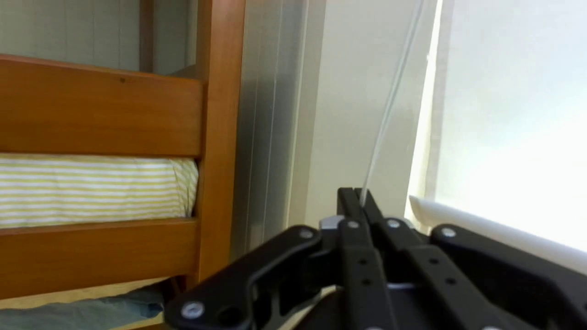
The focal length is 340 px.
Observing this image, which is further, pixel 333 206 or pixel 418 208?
pixel 333 206

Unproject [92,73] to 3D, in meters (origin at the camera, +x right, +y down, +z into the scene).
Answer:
(-0.218, -0.100, 0.360)

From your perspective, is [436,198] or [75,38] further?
[75,38]

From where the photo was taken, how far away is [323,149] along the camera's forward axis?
36.4 centimetres

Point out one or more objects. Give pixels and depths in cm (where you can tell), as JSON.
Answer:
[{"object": "thin white cord", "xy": [389, 105]}, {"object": "bunk bed", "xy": [100, 115], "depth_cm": 37.0}]

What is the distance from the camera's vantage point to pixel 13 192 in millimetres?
357

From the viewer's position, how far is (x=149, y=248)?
0.42m

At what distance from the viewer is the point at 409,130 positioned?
26.7cm

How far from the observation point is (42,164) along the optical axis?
1.194 ft

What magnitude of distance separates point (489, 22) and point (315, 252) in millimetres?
201

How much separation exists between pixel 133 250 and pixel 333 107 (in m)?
0.29

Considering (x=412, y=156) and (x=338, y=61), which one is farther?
(x=338, y=61)

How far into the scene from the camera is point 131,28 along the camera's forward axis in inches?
54.44

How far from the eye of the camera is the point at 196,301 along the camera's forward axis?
0.286 feet

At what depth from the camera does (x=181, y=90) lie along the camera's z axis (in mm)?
403

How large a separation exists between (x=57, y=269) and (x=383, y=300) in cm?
42.0

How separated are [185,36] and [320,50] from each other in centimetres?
130.1

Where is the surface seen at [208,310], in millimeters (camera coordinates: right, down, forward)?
(-22, 36, 85)
